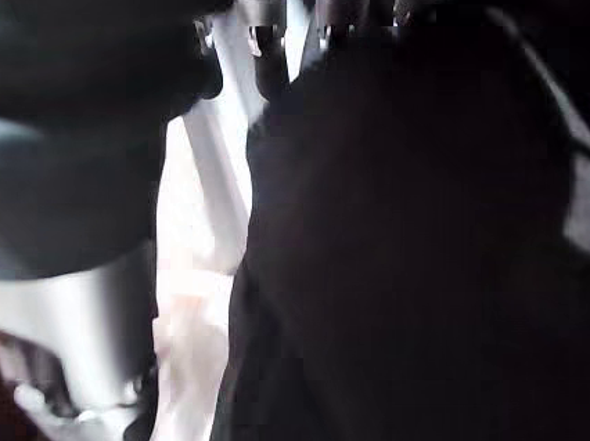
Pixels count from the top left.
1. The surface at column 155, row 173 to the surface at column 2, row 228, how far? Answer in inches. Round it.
1
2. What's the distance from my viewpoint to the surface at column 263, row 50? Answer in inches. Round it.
5
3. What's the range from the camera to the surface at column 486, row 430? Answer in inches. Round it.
3
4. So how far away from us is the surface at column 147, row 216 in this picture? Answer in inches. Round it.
3
